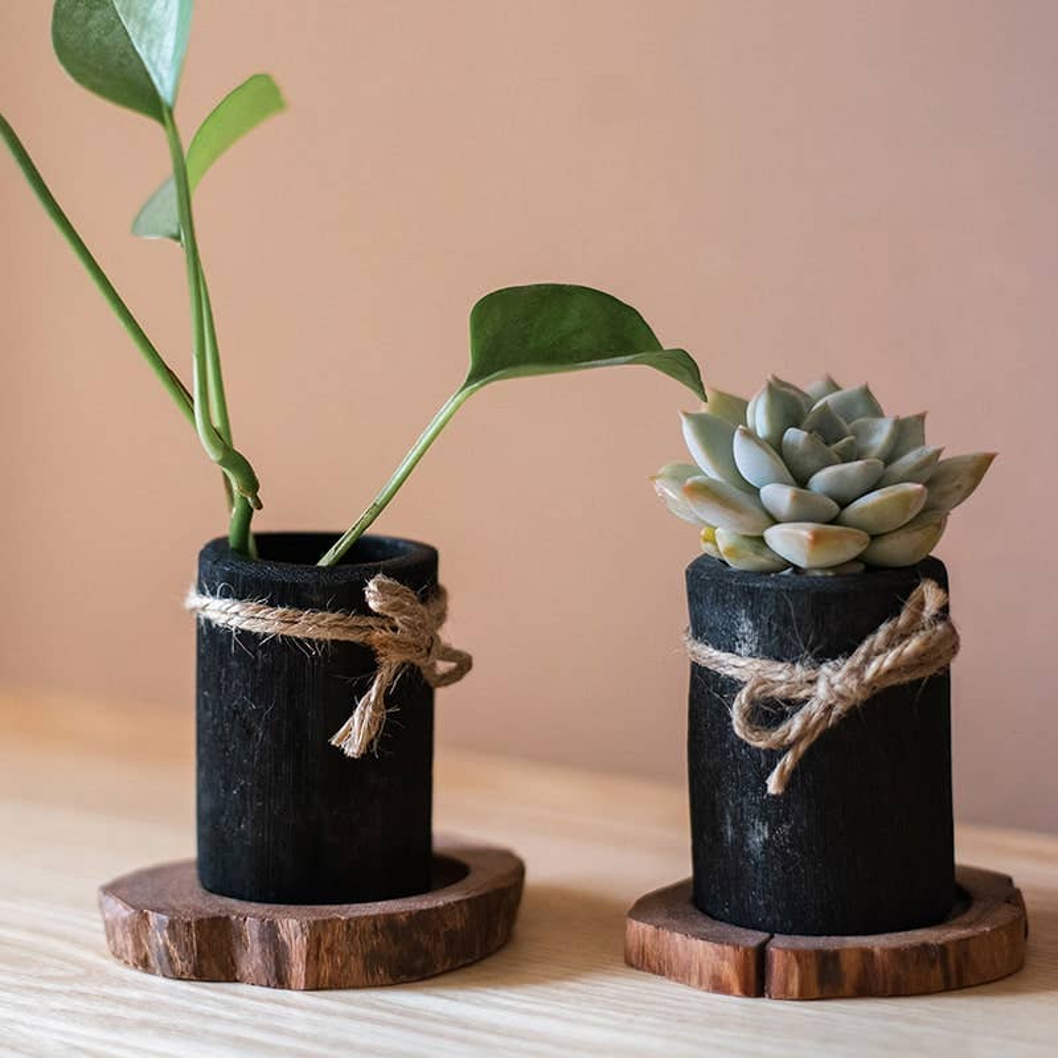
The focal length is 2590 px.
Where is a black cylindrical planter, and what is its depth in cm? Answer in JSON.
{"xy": [843, 780], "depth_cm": 56.4}
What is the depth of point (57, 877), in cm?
67.2
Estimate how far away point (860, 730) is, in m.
0.564
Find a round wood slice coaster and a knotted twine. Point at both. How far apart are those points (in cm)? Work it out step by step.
Round wood slice coaster: at (314, 933), depth ≈ 57.6 cm
Knotted twine: at (380, 634), depth ≈ 58.1 cm
Offset in the image plane ≈ 6.8 cm
Depth offset = 58.1 - 57.6 = 0.5 cm
Total distance = √(offset in the image plane² + depth offset²) = √(6.8² + 0.5²) = 6.8 cm
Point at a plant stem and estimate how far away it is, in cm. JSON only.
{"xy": [203, 353], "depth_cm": 58.0}
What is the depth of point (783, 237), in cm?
74.0
